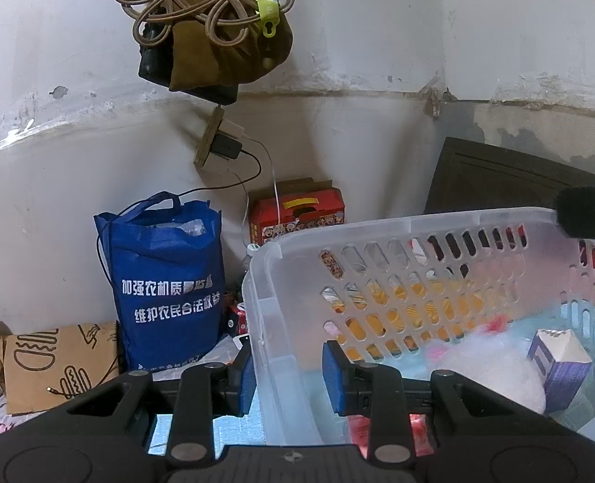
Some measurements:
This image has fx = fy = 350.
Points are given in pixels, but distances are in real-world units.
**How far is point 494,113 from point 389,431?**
~1202 mm

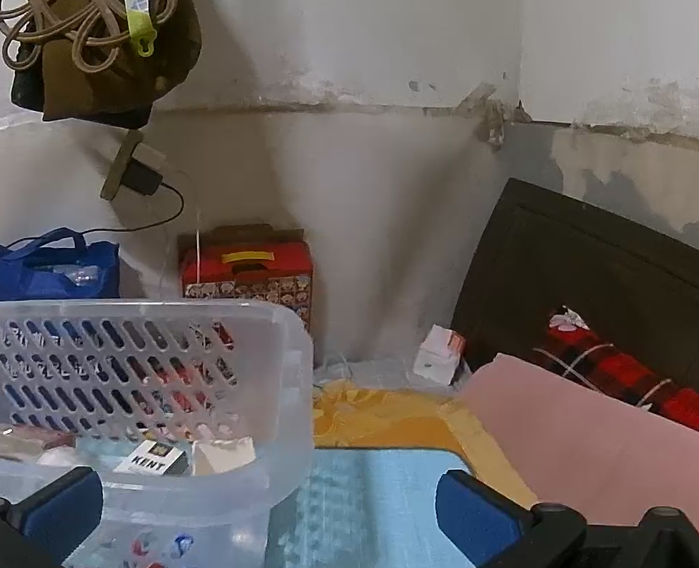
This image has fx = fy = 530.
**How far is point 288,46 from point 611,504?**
~927 mm

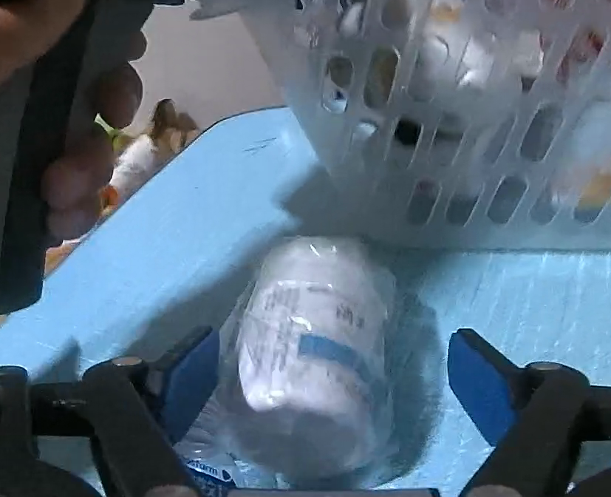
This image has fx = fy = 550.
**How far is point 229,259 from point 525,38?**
~174 mm

